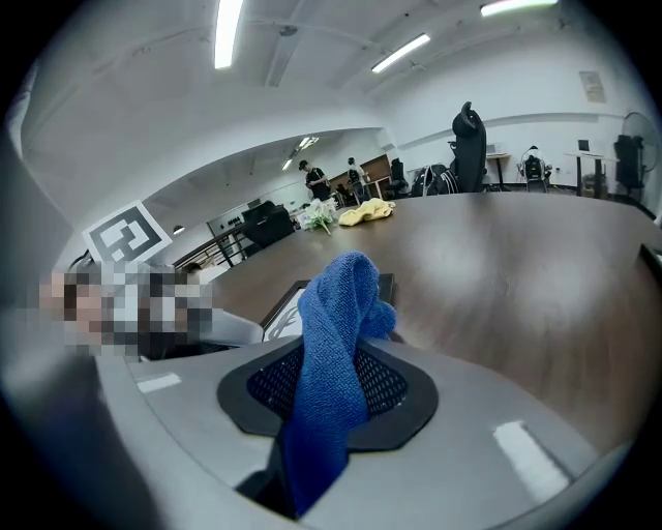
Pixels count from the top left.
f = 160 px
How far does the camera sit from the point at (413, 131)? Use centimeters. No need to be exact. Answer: About 303 centimeters
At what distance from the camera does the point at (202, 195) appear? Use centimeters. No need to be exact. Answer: About 338 centimeters
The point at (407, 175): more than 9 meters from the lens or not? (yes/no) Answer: No
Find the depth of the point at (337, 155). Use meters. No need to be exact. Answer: About 4.72 meters
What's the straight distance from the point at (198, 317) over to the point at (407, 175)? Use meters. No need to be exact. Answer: About 5.02 meters
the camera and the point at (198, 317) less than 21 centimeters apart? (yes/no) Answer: Yes
